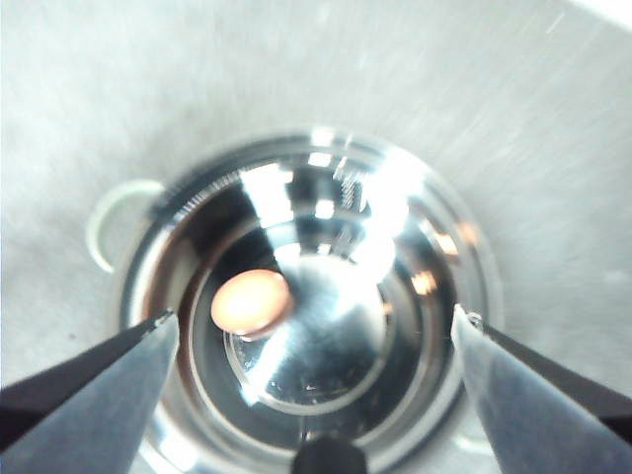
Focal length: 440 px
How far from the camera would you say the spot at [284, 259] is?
Depth: 37.2 centimeters.
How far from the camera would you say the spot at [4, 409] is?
Depth: 6.1 centimeters.
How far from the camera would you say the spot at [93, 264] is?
Depth: 42.4 centimeters.
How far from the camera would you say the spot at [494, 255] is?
Depth: 41.2 centimeters.
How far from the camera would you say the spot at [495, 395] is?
Depth: 10.4 centimeters.
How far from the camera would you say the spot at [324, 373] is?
Depth: 34.9 centimeters.
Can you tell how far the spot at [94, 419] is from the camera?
Somewhere near 8.3 centimeters.
